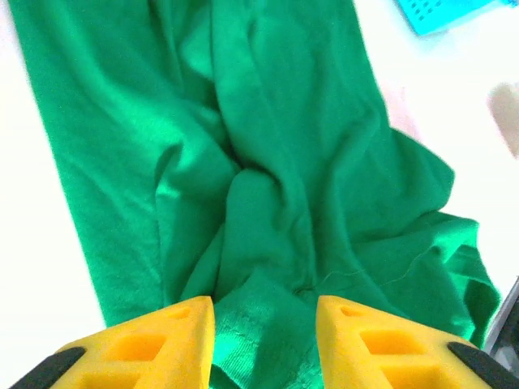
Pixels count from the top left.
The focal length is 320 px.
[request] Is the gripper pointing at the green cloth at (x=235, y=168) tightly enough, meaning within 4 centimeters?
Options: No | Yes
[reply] Yes
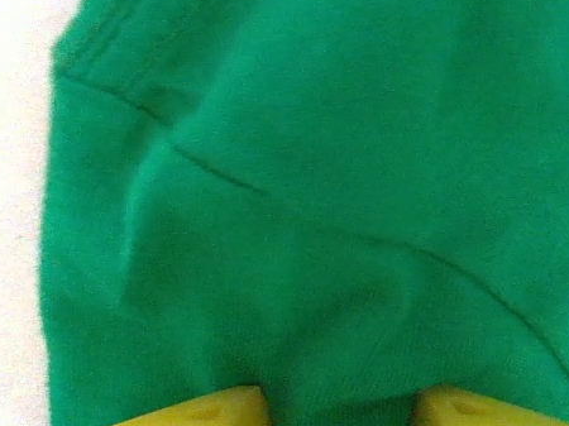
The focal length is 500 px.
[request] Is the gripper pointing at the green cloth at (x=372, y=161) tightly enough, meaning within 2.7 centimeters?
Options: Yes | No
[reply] No
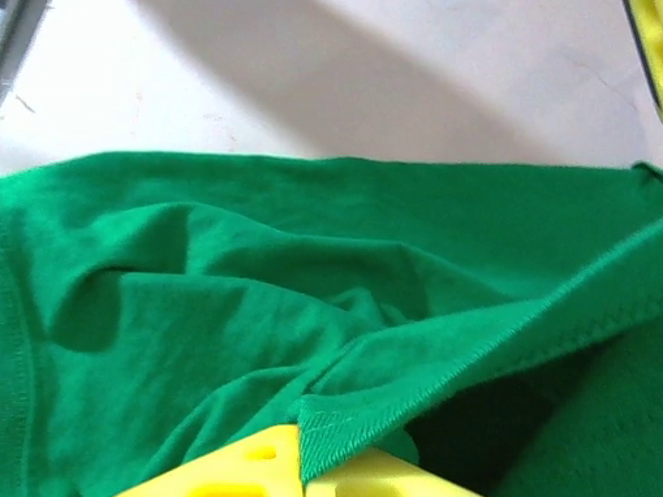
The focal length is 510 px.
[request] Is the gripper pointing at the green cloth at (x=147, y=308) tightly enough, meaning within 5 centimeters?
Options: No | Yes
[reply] No
